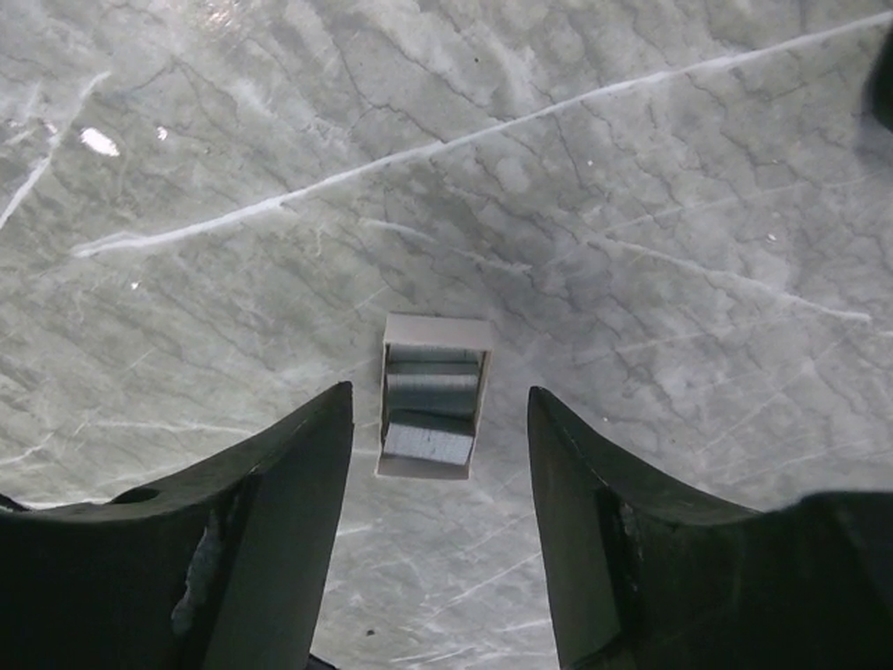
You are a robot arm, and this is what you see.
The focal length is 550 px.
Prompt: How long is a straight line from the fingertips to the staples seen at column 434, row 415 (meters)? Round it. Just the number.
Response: 0.02

